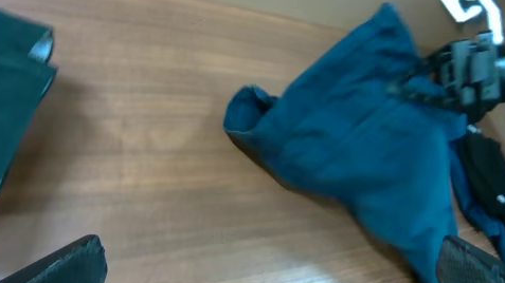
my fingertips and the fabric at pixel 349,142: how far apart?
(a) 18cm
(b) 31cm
b
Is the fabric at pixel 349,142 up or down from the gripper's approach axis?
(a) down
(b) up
a
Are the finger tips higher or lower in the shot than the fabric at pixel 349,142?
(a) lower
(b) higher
a
